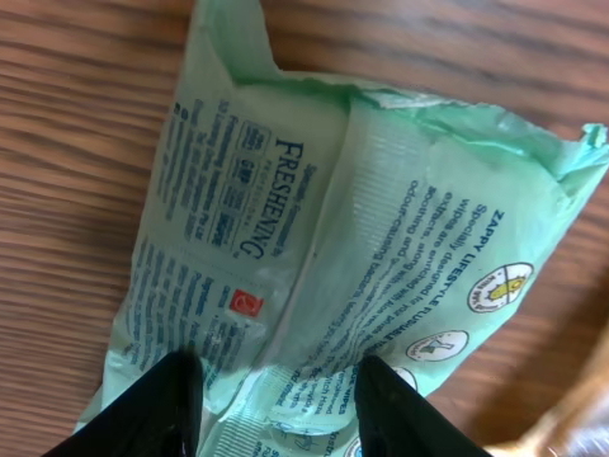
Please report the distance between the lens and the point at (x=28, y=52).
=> The point at (x=28, y=52) is at a depth of 8.4 centimeters.
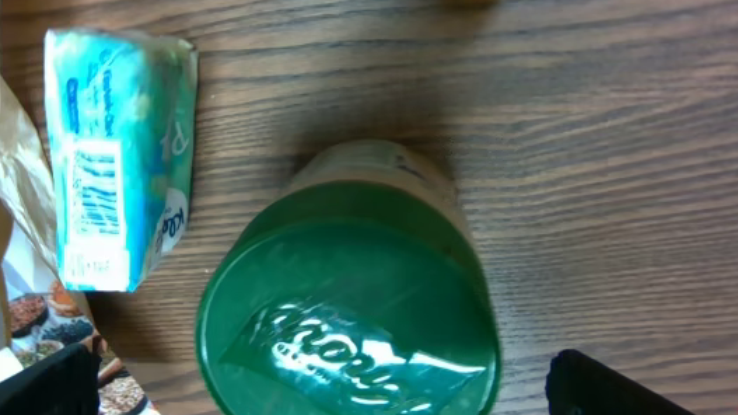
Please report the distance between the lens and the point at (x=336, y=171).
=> The point at (x=336, y=171) is at a depth of 11.5 centimeters.
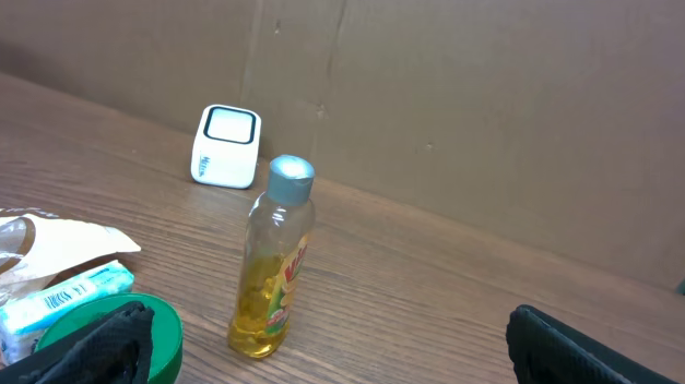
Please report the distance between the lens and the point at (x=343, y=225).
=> The point at (x=343, y=225) is at a depth of 51.5 centimeters.
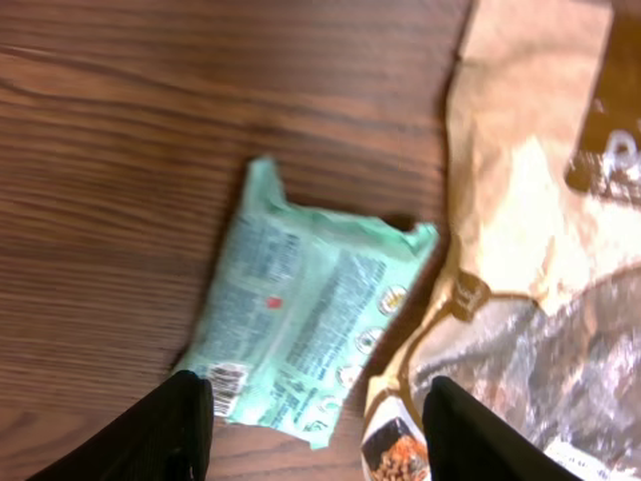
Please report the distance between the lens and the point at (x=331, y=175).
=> The point at (x=331, y=175) is at a depth of 17.6 centimeters.
